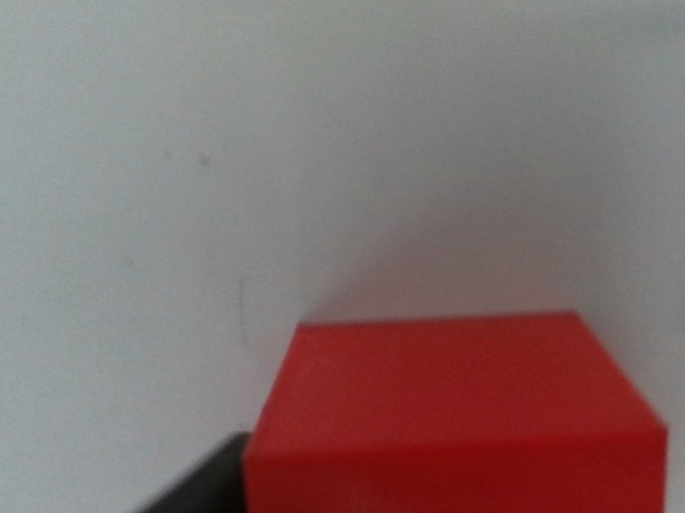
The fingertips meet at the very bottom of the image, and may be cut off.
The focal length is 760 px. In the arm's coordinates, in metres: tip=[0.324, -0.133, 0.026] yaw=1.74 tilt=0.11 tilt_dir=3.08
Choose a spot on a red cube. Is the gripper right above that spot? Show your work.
Red cube: at (453, 454)
Spot straight below the gripper: (492, 495)
Offset right in the image ≈ -0.007 m
Offset up in the image ≈ 0.017 m
Image right, in the arm's axes = (cos(yaw), sin(yaw)) = (cos(1.74), sin(1.74)) = (-0.168, 0.986)
Image up, in the arm's axes = (-sin(yaw), cos(yaw)) = (-0.986, -0.168)
Move = offset right · image right + offset up · image up = -0.007 · (-0.168, 0.986) + 0.017 · (-0.986, -0.168) = (-0.016, -0.010) m
New position = tip + move = (0.324, -0.133) + (-0.016, -0.010) = (0.308, -0.143) m
Distance to move = √((-0.016)² + (-0.010)²) = 0.019 m
Lined up (within 0.02 m)? 0.019 < 0.02, so yes
